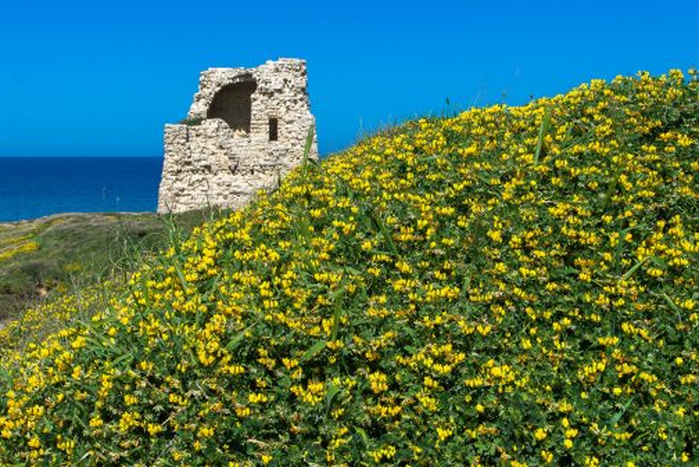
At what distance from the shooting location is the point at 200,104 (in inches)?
1029

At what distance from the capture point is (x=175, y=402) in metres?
5.33

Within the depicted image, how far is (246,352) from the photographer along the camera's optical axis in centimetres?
560

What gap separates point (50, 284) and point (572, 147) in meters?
13.6

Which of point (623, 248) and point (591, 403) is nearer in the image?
point (591, 403)

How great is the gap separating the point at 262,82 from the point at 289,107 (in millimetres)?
1458

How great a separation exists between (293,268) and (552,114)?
170 inches

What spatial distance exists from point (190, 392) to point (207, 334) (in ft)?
1.74

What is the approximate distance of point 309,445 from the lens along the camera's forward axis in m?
5.13

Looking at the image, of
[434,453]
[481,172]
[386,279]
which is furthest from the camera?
[481,172]

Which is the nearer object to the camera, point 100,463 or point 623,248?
point 100,463

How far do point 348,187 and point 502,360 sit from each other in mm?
2834

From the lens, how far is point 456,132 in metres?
8.83

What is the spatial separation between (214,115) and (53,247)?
42.3 feet

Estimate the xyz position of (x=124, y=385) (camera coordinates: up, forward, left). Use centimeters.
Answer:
(-125, 550, 185)

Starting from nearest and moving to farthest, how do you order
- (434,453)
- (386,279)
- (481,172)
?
1. (434,453)
2. (386,279)
3. (481,172)

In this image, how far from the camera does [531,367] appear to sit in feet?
18.6

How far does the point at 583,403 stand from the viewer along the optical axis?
539 centimetres

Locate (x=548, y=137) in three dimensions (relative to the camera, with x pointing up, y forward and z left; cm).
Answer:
(113, 827, -237)

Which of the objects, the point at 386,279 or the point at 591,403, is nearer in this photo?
the point at 591,403

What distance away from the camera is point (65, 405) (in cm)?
550

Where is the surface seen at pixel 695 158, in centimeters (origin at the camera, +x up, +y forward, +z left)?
(83, 780, -387)

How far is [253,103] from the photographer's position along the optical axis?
25402mm
